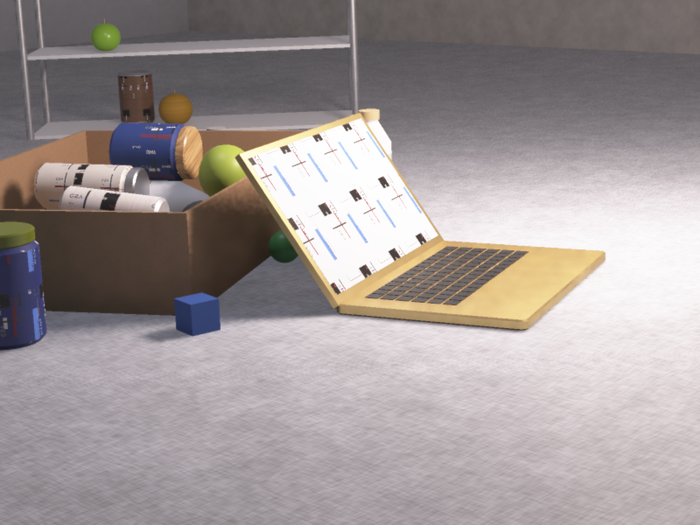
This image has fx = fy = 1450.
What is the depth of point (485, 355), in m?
1.461
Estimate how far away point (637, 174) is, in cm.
238.6
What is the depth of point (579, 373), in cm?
139.6
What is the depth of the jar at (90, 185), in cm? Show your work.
Real span ≈ 15.8 cm
Edge pixels: (34, 185), (149, 185)
Span in the image = 149 − 34 = 115 px
Distance = focal length × real span / span in the image = 1450 × 15.8 / 115 = 199.2 cm
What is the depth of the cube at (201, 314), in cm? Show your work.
Real span ≈ 4.8 cm
Edge pixels: (175, 316), (218, 313)
Span in the image = √((218 − 175)² + (316 − 313)²) = 43 px
Distance = focal length × real span / span in the image = 1450 × 4.8 / 43 = 161.9 cm
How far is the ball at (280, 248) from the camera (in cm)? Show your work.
Real span ≈ 3.9 cm
Edge pixels: (272, 236), (289, 262)
Span in the image = √((289 − 272)² + (262 − 236)²) = 31 px
Distance = focal length × real span / span in the image = 1450 × 3.9 / 31 = 182.4 cm
